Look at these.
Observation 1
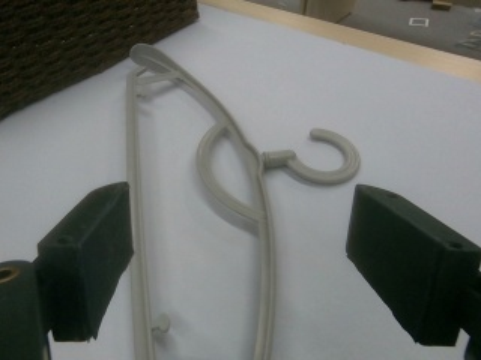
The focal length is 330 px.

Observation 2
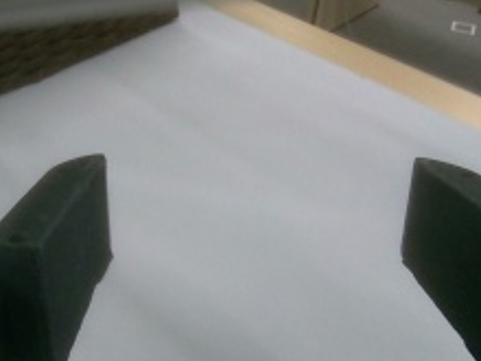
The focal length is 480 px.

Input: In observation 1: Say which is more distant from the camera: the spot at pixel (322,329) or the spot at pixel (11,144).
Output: the spot at pixel (11,144)
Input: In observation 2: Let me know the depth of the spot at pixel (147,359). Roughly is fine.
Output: around 0.24 m
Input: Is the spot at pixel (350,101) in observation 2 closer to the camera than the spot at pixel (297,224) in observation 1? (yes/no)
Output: no
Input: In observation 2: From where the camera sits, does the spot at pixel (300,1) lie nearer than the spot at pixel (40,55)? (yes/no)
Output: no
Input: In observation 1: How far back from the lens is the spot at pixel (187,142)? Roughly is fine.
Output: around 0.29 m
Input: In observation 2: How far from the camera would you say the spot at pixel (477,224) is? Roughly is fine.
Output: around 0.08 m
